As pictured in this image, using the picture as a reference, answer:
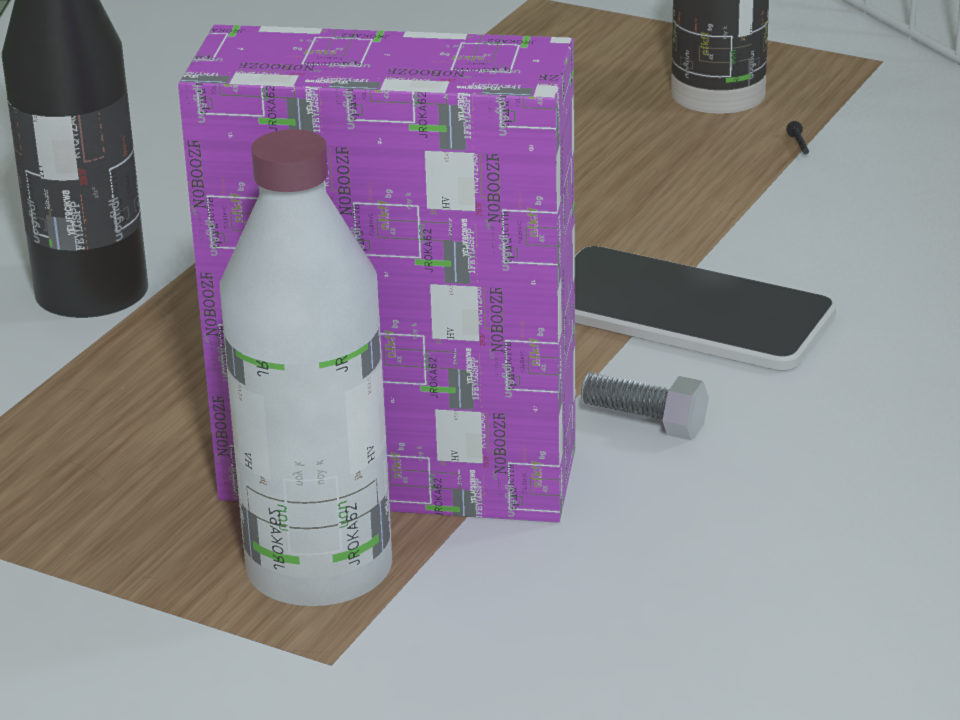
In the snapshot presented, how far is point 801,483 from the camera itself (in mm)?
1120

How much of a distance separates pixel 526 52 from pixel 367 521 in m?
0.210

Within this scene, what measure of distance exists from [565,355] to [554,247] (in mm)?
73

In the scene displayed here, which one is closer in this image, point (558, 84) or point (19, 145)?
point (558, 84)

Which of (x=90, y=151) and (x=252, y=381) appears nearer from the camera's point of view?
(x=252, y=381)

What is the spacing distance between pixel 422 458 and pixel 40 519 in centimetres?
17.8

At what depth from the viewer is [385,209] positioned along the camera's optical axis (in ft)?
3.367

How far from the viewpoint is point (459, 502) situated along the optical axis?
1099 millimetres

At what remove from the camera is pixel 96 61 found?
1.201 meters

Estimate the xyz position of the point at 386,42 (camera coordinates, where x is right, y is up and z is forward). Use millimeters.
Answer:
(-40, 135, 1039)

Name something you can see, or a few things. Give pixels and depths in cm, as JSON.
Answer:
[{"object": "phone", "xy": [698, 308], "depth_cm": 124.2}, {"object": "bolt", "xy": [796, 133], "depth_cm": 141.5}]

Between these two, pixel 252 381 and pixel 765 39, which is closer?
pixel 252 381

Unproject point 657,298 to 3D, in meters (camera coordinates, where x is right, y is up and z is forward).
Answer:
(0.091, 0.032, 1.252)

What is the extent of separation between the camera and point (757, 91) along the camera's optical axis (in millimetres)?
1459

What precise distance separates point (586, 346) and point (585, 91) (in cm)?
30.1

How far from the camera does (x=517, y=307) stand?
1042 millimetres

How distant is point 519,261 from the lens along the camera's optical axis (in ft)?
3.378

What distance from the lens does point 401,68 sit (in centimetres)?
101.6
